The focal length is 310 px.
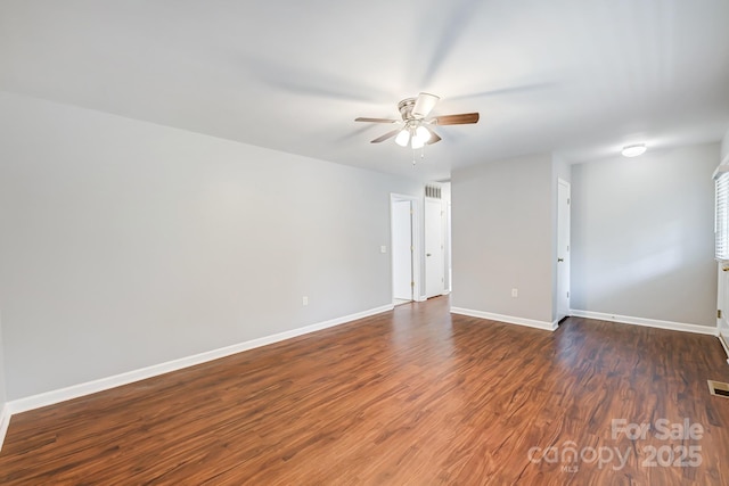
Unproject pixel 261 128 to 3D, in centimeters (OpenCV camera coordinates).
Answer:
(-107, -119, 326)

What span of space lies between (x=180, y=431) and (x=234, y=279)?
5.73ft

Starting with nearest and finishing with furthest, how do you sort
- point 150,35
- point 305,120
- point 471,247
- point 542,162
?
point 150,35 < point 305,120 < point 542,162 < point 471,247

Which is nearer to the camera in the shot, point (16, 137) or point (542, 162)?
point (16, 137)

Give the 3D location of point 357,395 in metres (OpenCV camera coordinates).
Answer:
(-0.06, 1.31, 2.70)

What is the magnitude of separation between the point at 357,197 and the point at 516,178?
2.42 meters

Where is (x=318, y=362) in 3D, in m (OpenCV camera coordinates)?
(-0.50, 1.30, 3.43)

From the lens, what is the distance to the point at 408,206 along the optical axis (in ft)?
20.8

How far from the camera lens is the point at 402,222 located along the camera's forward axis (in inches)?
254

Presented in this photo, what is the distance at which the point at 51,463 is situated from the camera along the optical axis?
193 cm

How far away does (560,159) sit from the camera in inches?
180

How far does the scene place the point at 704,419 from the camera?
2266 mm

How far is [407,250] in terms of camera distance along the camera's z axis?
6.40 meters

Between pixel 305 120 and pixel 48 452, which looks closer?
pixel 48 452

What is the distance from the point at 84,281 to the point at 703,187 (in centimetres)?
704

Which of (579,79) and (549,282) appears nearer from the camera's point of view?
(579,79)

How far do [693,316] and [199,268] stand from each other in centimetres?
626

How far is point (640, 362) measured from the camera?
327cm

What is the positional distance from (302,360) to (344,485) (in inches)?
73.9

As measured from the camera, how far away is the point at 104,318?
2854 mm

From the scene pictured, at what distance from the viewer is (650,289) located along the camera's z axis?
14.6ft

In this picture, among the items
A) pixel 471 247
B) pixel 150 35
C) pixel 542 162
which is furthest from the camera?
pixel 471 247

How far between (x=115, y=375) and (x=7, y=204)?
1.66 meters
